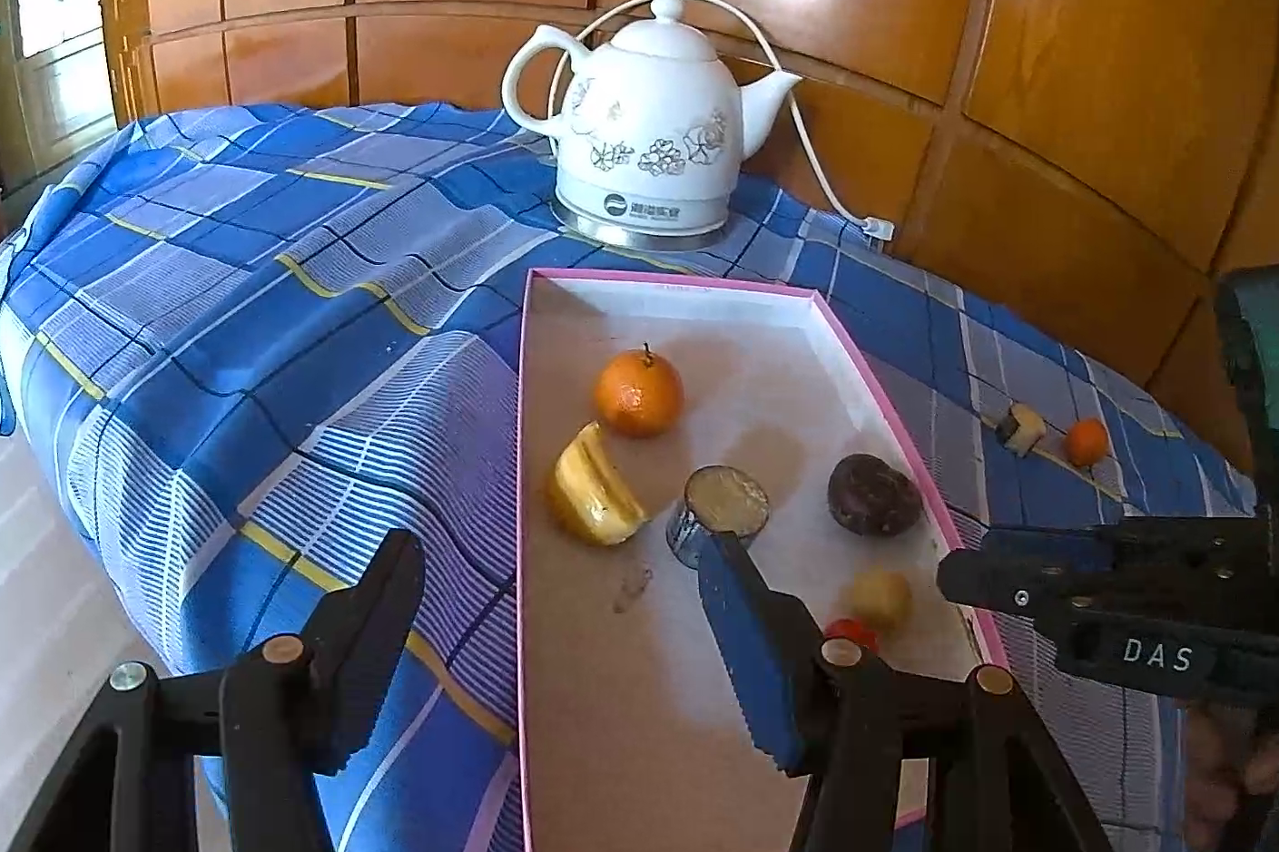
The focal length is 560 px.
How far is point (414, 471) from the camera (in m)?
0.210
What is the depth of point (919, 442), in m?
0.280
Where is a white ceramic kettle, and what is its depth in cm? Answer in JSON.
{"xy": [656, 130], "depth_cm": 35.3}
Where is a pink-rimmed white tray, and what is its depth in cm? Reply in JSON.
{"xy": [646, 785], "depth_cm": 14.6}
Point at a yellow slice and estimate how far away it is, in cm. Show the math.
Location: (586, 490)
Edge pixels: (565, 448), (616, 544)
Size in the image = sqrt((616 - 565)^2 + (544 - 448)^2) = 109 px
Actual size: about 4.2 cm
Distance from the camera = focal length * actual size / size in the image = 560 * 4.2 / 109 = 21.6 cm
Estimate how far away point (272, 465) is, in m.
0.231
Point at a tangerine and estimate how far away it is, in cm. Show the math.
Location: (636, 392)
Edge pixels: (597, 410), (680, 377)
Size in the image = sqrt((680 - 597)^2 + (410 - 377)^2) = 89 px
Actual size: about 4.0 cm
Distance from the camera = focal length * actual size / size in the image = 560 * 4.0 / 89 = 25.2 cm
